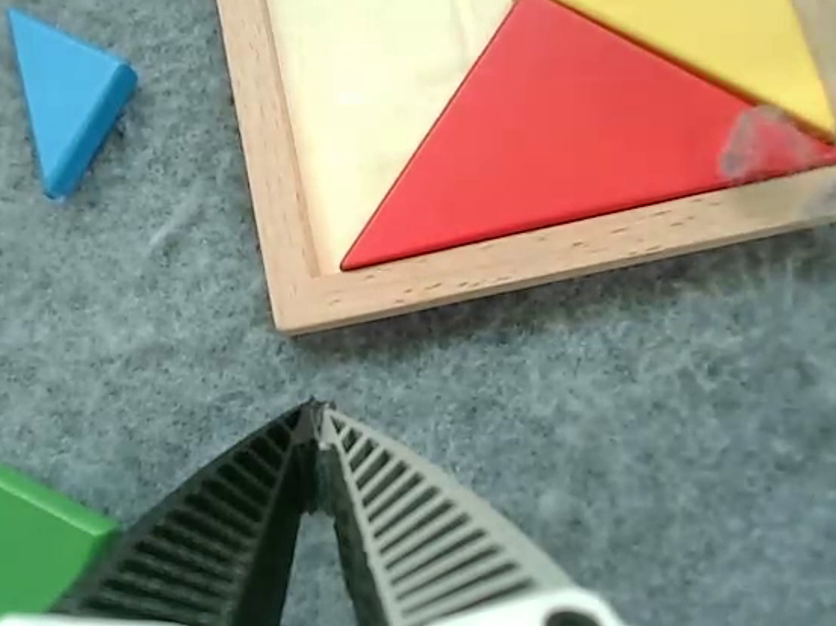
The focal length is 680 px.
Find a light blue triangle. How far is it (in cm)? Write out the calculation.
Location: (67, 94)
Endpoints: (26, 105), (136, 83)
Span in the image = sqrt((136 - 26)^2 + (105 - 83)^2) = 112 px
Real span ≈ 2.4 cm
Distance = focal length * real span / span in the image = 680 * 2.4 / 112 = 14.6 cm
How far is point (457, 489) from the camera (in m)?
0.097
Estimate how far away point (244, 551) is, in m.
0.092
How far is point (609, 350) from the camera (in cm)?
13.2
